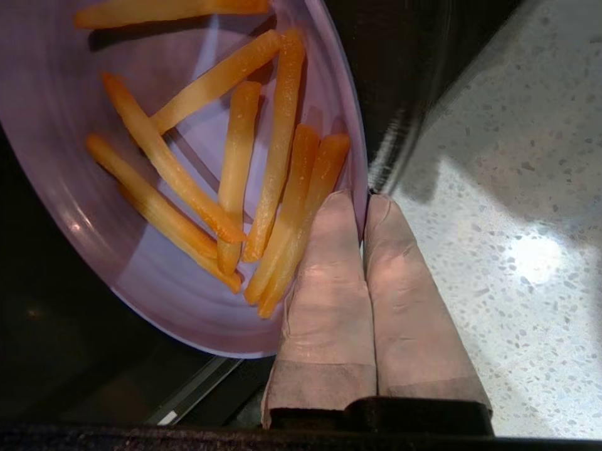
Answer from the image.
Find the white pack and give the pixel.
not visible
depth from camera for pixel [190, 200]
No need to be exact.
6 inches
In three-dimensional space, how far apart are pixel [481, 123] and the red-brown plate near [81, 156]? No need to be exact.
no red-brown plate in this image
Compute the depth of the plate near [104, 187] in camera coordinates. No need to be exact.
8 inches
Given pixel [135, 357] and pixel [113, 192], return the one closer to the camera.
pixel [113, 192]
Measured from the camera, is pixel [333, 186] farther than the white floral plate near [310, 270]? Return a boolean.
not in view
